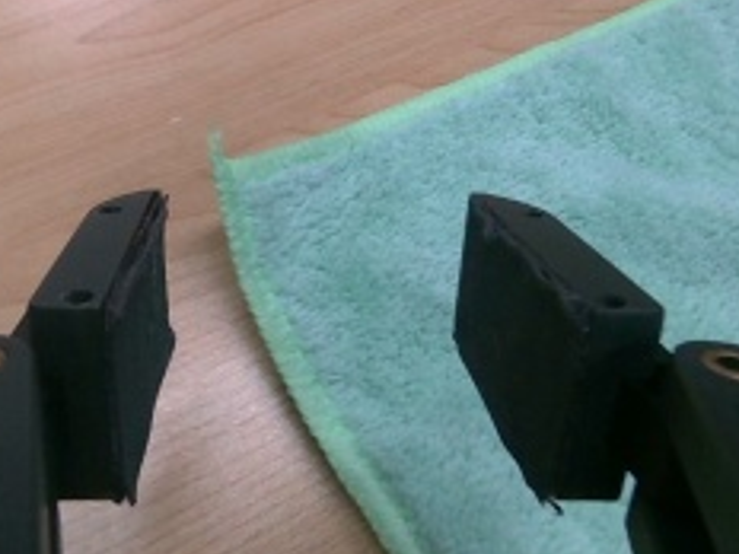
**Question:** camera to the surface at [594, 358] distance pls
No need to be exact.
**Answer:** 0.07 metres

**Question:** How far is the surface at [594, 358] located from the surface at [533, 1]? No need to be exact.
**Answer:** 0.17 metres

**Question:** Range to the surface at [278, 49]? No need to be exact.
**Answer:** 0.19 metres

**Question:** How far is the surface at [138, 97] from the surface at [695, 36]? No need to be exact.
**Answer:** 0.17 metres

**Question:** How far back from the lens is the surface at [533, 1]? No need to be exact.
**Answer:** 0.22 metres

